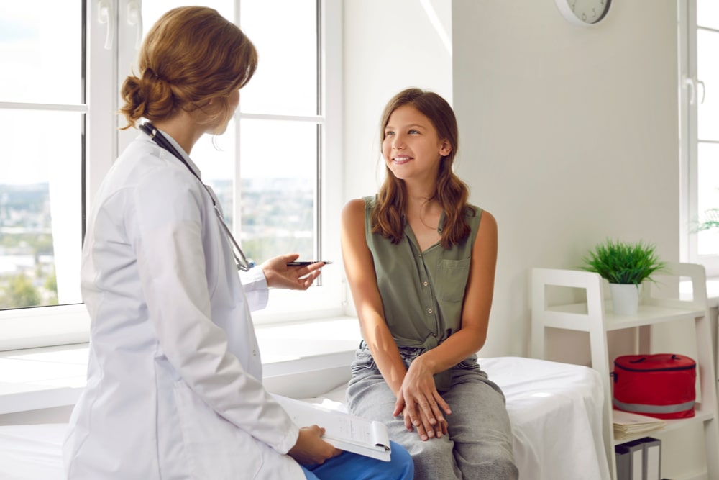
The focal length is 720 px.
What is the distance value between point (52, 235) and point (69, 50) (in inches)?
20.5

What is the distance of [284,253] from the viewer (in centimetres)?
248

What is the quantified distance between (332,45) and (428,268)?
1.10m

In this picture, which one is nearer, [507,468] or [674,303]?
[507,468]

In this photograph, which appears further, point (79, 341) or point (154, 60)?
point (79, 341)

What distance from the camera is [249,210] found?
7.72 ft

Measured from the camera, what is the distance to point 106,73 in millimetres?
2037

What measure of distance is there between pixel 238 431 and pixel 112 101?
4.32ft

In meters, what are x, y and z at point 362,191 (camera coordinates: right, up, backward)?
(0.01, 0.17, -2.47)

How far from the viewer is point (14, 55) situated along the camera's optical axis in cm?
196

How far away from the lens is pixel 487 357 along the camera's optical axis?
7.55ft

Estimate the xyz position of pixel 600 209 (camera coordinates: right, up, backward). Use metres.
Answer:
(0.87, 0.11, -2.62)

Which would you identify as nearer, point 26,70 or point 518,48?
point 26,70

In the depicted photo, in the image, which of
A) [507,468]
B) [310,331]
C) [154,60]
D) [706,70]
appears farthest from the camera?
[706,70]

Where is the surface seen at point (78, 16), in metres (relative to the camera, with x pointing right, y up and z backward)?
(-0.79, 0.63, -2.03)

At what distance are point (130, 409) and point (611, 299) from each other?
1943mm

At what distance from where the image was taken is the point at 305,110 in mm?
2482

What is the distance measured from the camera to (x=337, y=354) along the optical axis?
2.04m

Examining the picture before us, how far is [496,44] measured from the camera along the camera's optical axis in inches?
89.7

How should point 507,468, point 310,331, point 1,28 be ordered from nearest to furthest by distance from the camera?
point 507,468 < point 1,28 < point 310,331

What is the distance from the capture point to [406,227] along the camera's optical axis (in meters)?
1.77

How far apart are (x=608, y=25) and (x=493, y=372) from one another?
1376 mm

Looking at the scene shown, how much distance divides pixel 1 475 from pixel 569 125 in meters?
2.01
